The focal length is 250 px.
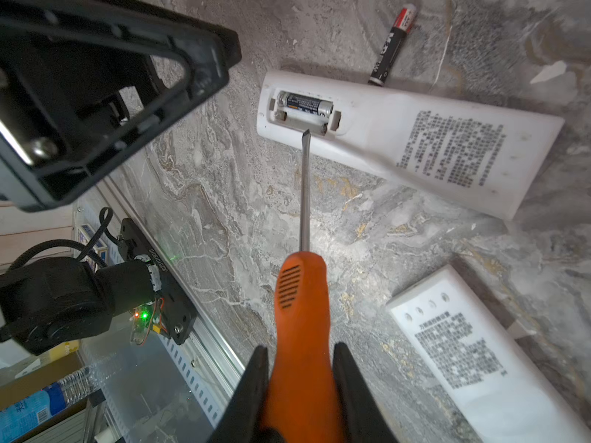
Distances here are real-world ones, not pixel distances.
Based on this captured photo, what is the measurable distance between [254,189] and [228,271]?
0.10 meters

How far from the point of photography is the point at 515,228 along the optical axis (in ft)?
0.45

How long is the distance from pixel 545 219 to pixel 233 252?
246 millimetres

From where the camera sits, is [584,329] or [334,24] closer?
[584,329]

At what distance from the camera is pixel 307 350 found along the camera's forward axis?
0.244ft

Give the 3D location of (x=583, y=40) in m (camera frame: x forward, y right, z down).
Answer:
(0.114, 0.134, -0.079)

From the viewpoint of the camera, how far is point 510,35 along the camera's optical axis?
12.7cm

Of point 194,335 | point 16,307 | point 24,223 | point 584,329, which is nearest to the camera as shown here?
point 584,329

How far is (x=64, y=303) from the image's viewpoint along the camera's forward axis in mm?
253

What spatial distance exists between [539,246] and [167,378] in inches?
18.98

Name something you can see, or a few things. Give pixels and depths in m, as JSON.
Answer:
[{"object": "white remote", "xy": [438, 145], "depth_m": 0.138}, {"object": "loose battery", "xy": [390, 48], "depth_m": 0.152}, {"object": "screwdriver", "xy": [300, 302], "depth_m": 0.083}]

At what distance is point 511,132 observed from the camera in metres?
0.12

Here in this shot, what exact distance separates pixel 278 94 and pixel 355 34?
6.5 centimetres

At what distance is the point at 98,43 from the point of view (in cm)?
7.6

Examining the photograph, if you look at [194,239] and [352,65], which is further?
[194,239]

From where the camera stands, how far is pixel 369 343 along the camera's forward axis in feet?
0.65

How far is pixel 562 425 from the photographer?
12.6cm

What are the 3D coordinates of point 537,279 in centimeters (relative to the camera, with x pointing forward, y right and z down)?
(13.6, 13.3, 3.0)
